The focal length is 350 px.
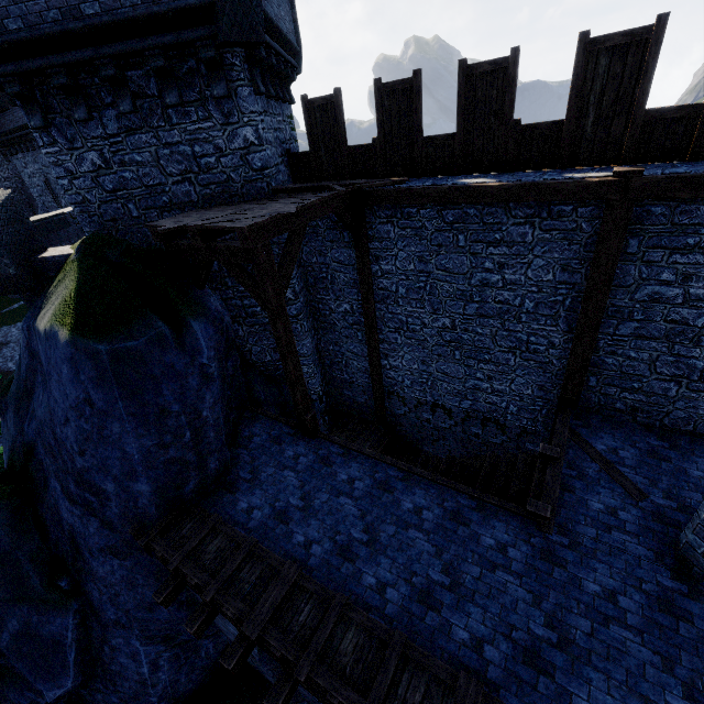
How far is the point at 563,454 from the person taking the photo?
7199mm

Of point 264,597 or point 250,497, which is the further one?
point 250,497

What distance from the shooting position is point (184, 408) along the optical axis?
278 inches

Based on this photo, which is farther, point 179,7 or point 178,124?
point 178,124

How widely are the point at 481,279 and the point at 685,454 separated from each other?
5.25 meters

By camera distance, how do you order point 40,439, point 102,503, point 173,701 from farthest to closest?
point 173,701
point 40,439
point 102,503

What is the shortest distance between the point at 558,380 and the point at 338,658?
6976mm

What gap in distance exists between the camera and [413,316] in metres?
9.38

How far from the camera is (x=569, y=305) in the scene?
722 cm

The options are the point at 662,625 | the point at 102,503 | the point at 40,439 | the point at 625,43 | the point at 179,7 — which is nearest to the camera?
the point at 662,625

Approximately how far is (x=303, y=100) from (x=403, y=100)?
107 inches

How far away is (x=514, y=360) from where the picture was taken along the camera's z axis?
27.9 ft

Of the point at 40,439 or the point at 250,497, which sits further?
the point at 40,439

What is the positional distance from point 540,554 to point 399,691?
293cm

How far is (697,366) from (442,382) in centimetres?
522

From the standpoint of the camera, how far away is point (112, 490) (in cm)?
726

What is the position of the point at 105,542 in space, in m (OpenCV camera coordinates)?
(-5.35, 4.14, 7.63)

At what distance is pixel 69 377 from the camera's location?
6793 mm

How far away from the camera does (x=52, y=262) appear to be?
29.3 feet

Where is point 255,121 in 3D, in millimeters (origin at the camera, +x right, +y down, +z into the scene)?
(-2042, -4890, 7469)

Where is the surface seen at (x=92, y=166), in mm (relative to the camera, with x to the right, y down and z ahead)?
(-5844, -4182, 7941)

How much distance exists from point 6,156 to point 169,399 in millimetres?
42287

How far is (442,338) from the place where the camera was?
30.3 ft
